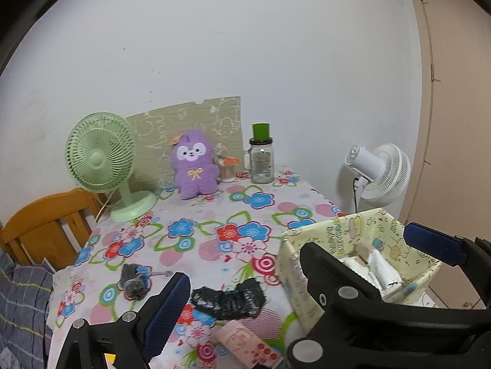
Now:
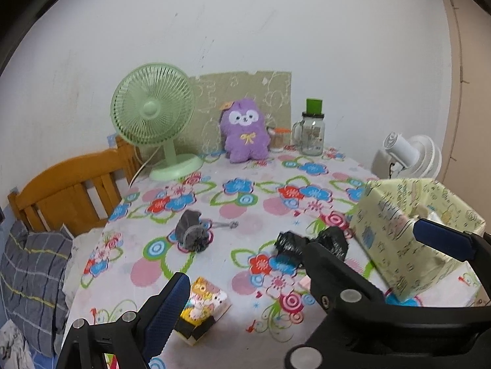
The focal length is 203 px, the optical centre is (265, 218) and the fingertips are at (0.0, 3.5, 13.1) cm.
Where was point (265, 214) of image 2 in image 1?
[198, 260]
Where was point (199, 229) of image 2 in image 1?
[135, 282]
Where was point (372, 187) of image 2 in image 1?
[285, 240]
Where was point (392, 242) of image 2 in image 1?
[303, 302]
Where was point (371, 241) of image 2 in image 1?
[291, 293]
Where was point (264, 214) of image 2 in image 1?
[198, 260]
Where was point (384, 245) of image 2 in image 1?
[298, 301]
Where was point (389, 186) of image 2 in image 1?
[313, 231]
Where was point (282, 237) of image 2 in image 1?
[196, 293]
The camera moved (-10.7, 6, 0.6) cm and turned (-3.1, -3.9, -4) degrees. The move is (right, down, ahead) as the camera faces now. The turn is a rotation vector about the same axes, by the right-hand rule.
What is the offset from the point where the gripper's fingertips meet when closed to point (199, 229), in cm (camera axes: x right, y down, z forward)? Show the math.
Match in image 1: (135, 282)
Lens distortion: too large to triangulate
Depth ~ 29.0 cm
Right of the camera ~ -9.7 cm
Down from the camera ~ 1.6 cm
From the fingertips = (right, down, depth) - fingertips = (-9.7, 1.6, 29.0) - (0.0, 3.5, 13.1) = (-9.7, -1.9, 15.9) cm
Would the fingertips close on that exact spot? no
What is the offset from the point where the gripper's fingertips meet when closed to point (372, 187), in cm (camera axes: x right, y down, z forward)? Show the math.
Match in image 1: (285, 240)
Lens distortion: too large to triangulate
Depth ~ 25.3 cm
Right of the camera ~ 14.9 cm
Down from the camera ~ -4.3 cm
From the fingertips = (right, down, depth) - fingertips = (14.9, -4.3, 25.3) - (0.0, 3.5, 13.1) = (14.9, -7.8, 12.2) cm
Would the fingertips close on that exact spot? no
